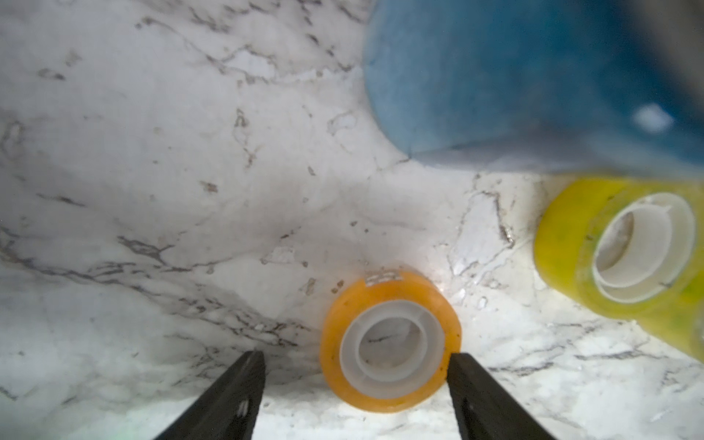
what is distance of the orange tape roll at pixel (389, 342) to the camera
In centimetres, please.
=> About 10.0 cm from the camera.
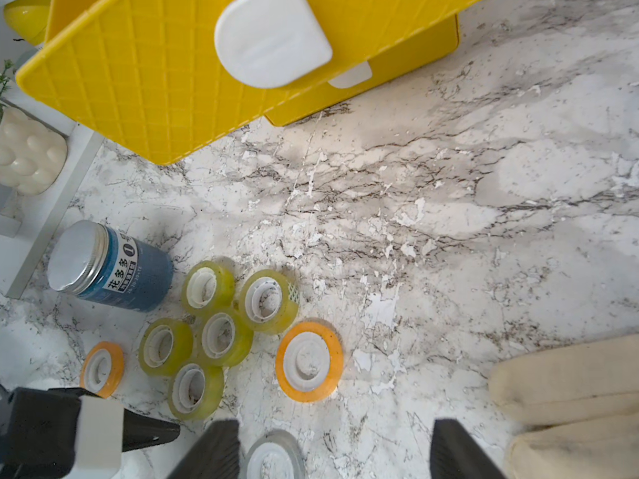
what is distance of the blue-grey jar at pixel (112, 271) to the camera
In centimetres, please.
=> About 31.2 cm from the camera.
